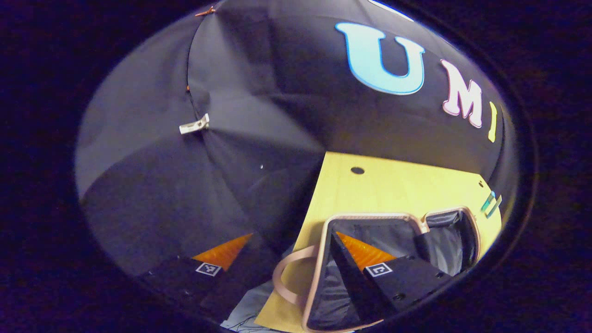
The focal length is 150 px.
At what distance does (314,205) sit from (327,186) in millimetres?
96

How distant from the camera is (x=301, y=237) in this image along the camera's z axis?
0.307m

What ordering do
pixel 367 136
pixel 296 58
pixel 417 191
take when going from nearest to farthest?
pixel 296 58 → pixel 417 191 → pixel 367 136

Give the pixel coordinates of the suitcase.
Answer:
[402,231]

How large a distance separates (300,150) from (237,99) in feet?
1.079

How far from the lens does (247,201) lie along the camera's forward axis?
0.487 m

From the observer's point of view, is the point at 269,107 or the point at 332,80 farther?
the point at 269,107

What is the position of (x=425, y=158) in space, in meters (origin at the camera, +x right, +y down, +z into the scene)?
(0.575, -0.060, 0.494)

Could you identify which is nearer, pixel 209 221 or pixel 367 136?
pixel 209 221

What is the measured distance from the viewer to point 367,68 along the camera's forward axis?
29.6 cm

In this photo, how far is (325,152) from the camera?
2.141 ft

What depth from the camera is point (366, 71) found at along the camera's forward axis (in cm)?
30.6

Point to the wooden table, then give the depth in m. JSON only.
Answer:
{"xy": [393, 185], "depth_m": 0.452}

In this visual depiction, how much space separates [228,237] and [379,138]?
67.3cm

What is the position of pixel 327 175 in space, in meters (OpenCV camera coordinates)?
(0.097, 0.020, 0.514)

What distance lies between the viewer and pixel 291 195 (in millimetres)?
645

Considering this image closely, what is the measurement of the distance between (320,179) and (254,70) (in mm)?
472

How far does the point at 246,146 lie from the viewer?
459 millimetres

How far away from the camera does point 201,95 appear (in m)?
0.331
